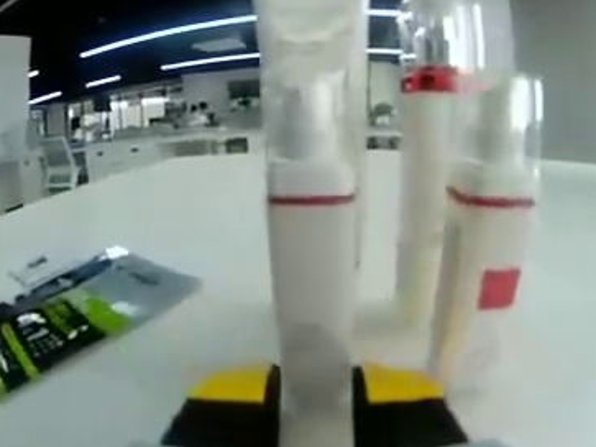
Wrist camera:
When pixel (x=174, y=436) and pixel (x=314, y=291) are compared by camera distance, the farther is pixel (x=314, y=291).
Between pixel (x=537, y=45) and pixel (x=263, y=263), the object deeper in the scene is pixel (x=537, y=45).
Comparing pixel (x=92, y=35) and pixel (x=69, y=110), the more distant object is pixel (x=69, y=110).
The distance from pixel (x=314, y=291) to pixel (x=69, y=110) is 610.7 centimetres.
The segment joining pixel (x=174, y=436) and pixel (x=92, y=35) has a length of 539.6 centimetres.
